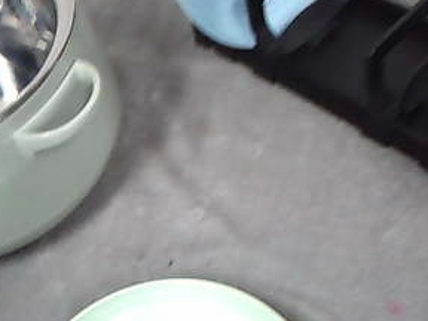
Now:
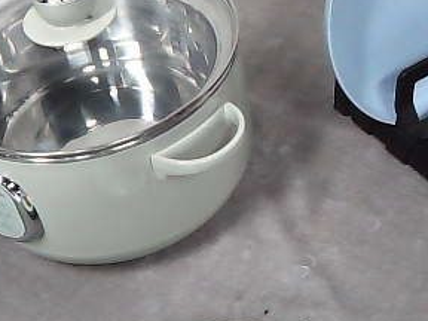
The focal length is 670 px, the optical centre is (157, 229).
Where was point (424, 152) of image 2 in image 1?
[288, 68]
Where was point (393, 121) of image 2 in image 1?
[251, 44]
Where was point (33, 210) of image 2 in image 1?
out of view
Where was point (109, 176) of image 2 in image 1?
out of view
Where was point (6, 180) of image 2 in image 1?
out of view
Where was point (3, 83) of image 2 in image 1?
out of view
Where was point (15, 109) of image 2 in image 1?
out of view
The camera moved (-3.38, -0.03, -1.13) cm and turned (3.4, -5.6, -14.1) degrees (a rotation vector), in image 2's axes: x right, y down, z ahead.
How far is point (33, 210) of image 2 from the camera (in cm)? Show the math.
In image 1: out of view, so can't triangulate
Depth: about 48.0 cm
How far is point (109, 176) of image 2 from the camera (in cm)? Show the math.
In image 1: out of view, so can't triangulate
Depth: about 45.4 cm
